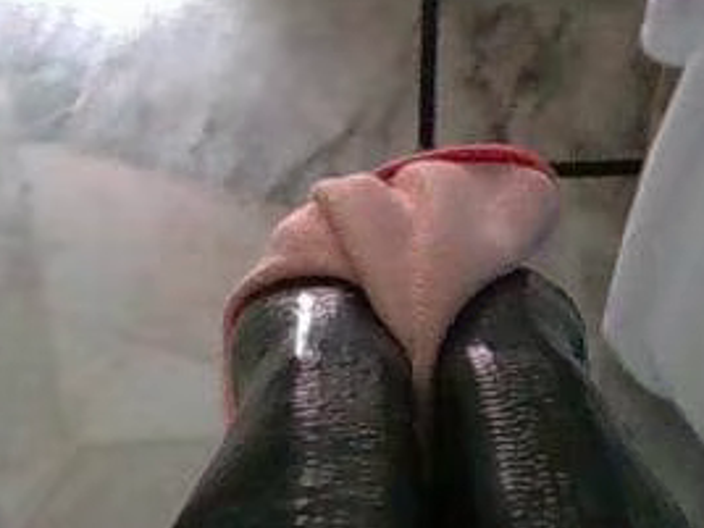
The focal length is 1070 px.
viewer distance to the spot at x=290, y=287:
8 centimeters
viewer distance to the spot at x=77, y=3:
118 centimeters
viewer distance to the spot at x=45, y=461:
82 centimeters
viewer distance to the spot at x=637, y=382:
86 centimeters
viewer distance to the spot at x=482, y=9:
121 centimeters
viewer distance to the spot at x=59, y=416:
84 centimeters
measured depth of the spot at x=671, y=130:
73 centimeters
spatial distance the spot at x=482, y=9 to the spot at x=45, y=461:
70 centimeters
